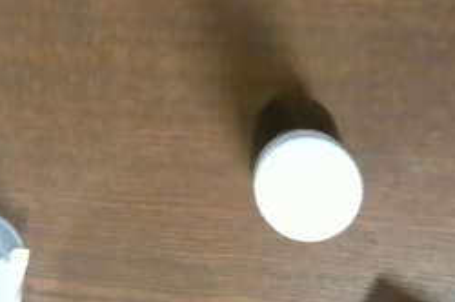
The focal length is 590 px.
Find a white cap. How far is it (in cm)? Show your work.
Position in the image: (308, 177)
Edges: (307, 130), (307, 241)
Size in pixels = 241 - 130 = 111 px
Physical size ≈ 3.2 cm
Distance from the camera = focal length × physical size / size in pixels = 590 × 3.2 / 111 = 17.0 cm
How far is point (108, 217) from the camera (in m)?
0.291
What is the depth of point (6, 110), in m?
0.287
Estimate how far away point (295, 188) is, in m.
0.169
